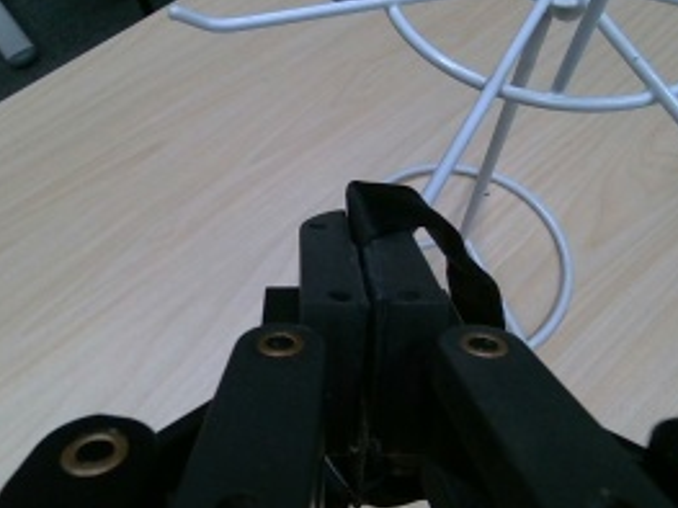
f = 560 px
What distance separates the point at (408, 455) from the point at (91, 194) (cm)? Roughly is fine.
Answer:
About 34 cm, straight-line.
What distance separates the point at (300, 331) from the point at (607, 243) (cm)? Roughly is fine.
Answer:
About 32 cm, straight-line.
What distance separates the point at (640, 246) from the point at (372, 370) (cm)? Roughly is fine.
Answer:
About 32 cm, straight-line.
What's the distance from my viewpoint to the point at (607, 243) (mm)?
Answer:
Depth: 354 mm.
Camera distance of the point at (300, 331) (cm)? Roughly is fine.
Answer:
It's about 8 cm away.
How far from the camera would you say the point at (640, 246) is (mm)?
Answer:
Its depth is about 354 mm.
